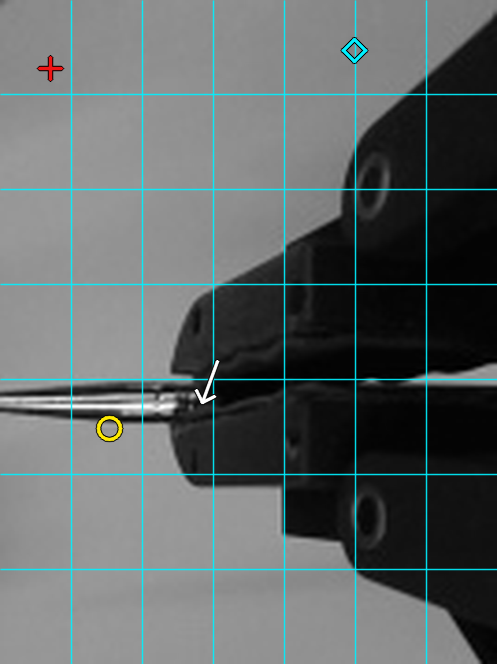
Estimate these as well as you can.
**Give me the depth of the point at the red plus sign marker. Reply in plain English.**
The camera is 244 mm from the point at the red plus sign marker.

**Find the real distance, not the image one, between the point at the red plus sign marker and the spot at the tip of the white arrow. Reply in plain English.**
Looks like 178 mm.

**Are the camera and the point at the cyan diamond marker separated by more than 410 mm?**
Nope.

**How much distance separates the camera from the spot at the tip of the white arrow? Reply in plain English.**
Looks like 95 mm.

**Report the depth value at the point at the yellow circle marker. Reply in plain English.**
Roughly 237 mm from the viewpoint.

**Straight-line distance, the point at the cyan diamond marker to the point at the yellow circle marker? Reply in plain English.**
About 118 mm, straight-line.

